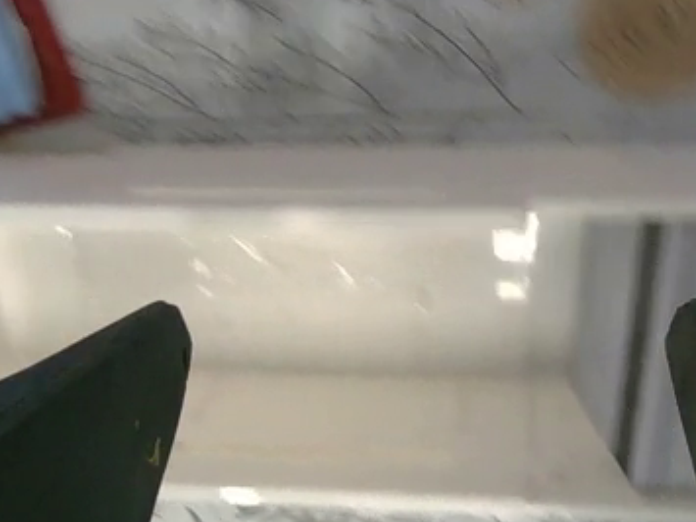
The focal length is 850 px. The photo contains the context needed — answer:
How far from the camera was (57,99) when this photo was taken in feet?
0.926

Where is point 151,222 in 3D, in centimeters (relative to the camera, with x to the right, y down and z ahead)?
(-4.8, -1.0, 21.6)

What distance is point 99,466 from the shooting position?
0.378 ft

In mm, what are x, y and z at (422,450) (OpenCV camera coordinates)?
(23, 58, 263)

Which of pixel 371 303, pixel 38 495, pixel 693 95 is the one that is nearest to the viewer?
pixel 38 495

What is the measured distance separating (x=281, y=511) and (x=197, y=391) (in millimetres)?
76

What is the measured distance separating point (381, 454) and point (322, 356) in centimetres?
5.1

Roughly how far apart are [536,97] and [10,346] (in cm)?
21.2

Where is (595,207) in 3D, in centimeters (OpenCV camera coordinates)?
(6.0, -1.3, 20.1)

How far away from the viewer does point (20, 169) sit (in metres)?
0.282

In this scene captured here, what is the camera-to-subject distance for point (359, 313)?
29.2 centimetres

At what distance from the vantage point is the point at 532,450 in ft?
0.846

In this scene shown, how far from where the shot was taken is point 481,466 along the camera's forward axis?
254 mm

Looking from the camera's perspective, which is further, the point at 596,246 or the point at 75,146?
the point at 75,146

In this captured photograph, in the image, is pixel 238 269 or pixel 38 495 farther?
pixel 238 269

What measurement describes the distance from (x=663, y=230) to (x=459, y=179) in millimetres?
55

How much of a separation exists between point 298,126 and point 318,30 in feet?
0.104

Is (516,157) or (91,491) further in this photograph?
(516,157)

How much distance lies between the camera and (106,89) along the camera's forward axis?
0.910ft

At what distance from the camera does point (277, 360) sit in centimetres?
30.5

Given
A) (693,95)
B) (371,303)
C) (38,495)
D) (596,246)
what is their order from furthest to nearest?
(371,303) → (596,246) → (693,95) → (38,495)

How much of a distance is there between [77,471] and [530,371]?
0.204 meters

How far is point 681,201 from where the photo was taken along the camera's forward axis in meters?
0.198
